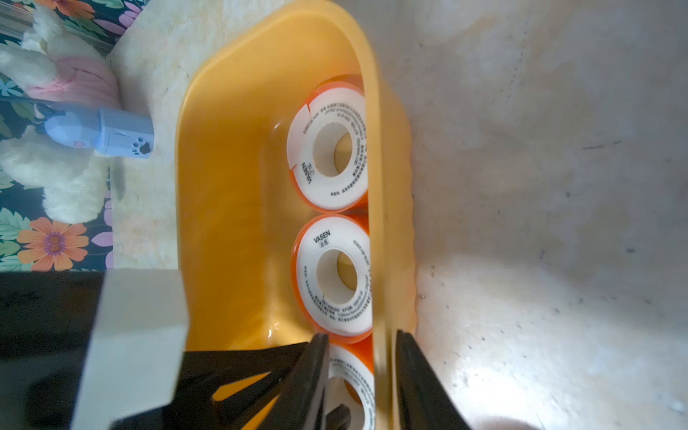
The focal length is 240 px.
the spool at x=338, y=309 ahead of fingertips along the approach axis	4.0 cm
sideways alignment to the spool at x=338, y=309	0.9 cm to the left
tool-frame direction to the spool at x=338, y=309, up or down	down
